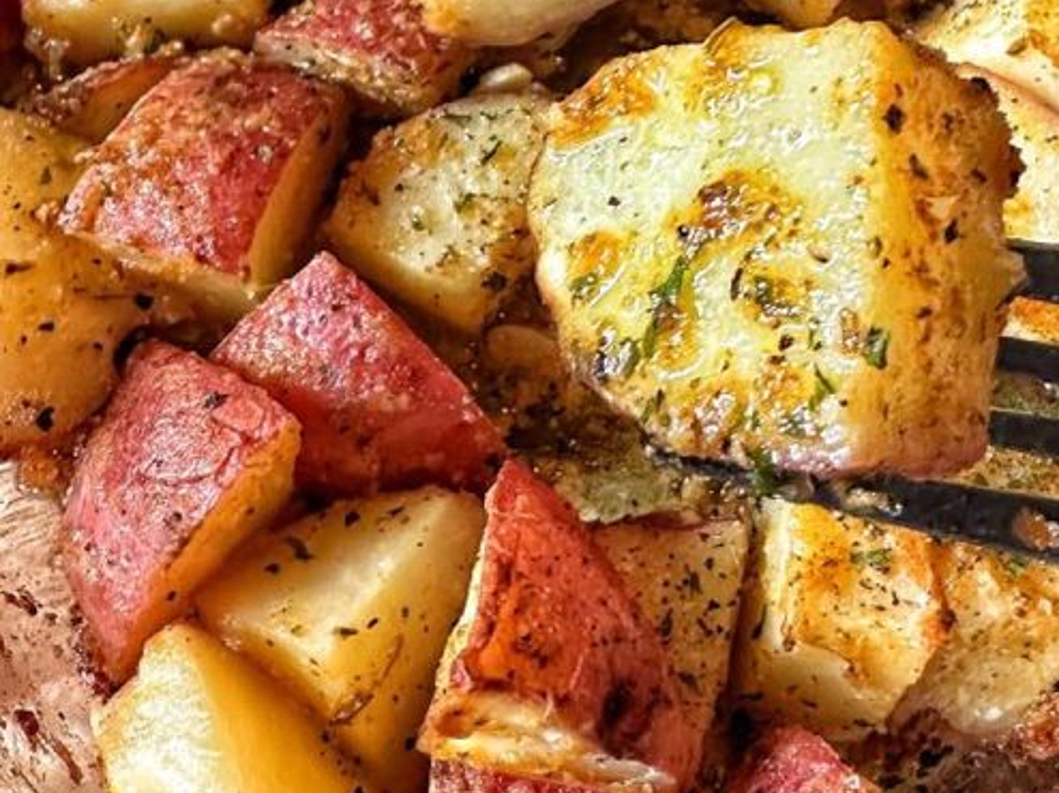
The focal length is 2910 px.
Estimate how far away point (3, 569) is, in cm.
25.9
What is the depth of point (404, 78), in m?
0.261
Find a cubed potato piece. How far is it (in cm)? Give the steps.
Position in the image: (781, 249)
Edge pixels: (549, 133), (991, 348)
Size in pixels = sqrt((991 - 549)**2 + (348 - 133)**2) = 492 px
Actual size ~ 3.7 cm
Depth = focal length * actual size / size in pixels = 2910 * 3.7 / 492 = 21.9 cm
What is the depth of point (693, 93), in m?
0.229
